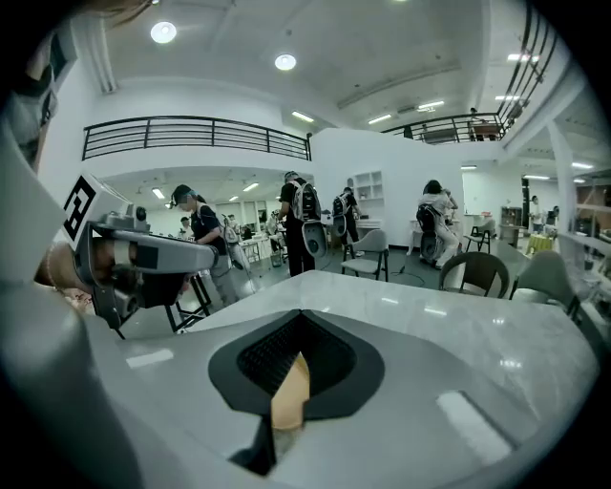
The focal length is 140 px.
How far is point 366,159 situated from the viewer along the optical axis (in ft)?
9.962

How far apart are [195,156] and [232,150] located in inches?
34.91

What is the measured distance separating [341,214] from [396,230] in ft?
4.546

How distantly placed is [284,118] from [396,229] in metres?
5.374

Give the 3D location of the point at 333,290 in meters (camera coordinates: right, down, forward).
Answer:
(0.122, 0.195, 0.539)

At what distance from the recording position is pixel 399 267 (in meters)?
2.135

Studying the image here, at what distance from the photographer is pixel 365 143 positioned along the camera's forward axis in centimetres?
294.0

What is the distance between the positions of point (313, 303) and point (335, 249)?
3.258m

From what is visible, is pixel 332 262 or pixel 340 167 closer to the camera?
pixel 332 262

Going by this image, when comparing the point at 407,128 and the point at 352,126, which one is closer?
the point at 407,128

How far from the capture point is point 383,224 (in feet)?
9.479

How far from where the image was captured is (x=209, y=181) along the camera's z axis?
4.061 m

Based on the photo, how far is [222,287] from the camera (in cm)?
156.1

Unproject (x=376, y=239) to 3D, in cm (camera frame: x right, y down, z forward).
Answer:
(85.4, -1.8, 155.1)

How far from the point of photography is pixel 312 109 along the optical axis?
436.4 cm

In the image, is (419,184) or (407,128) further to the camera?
(407,128)

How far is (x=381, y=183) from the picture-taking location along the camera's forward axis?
2.895 metres
